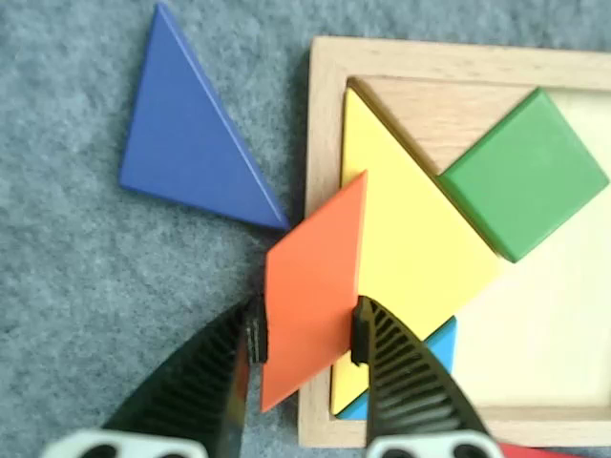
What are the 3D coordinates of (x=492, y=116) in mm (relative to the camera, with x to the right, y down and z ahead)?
(47, -30, 115)

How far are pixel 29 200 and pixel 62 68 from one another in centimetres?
3.7

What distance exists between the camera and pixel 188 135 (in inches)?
4.37

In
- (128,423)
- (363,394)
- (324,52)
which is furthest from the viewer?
(363,394)

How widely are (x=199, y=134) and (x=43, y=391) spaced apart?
0.10 m

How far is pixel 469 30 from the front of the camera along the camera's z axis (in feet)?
0.39

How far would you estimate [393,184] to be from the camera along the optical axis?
0.384 ft

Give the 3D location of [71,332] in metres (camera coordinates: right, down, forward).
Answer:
(-0.074, 0.031, 0.129)

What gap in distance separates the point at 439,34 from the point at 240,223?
77mm

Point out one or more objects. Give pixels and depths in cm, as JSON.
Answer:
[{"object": "square wooden tray", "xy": [325, 125], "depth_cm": 11.3}, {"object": "orange parallelogram", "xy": [315, 259], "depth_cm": 11.0}, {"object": "yellow triangle", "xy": [410, 248], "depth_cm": 12.1}, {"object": "dark blue triangle", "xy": [186, 143], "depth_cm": 11.1}, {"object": "green square", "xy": [524, 172], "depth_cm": 11.8}]

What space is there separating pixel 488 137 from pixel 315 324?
68 mm

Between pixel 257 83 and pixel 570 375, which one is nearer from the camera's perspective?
pixel 257 83

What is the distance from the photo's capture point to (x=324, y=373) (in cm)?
12.9

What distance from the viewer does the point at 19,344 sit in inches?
5.08

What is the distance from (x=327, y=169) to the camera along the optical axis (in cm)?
11.6

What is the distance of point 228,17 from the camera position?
4.47 inches

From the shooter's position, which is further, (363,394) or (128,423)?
(363,394)

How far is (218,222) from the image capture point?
0.412 feet
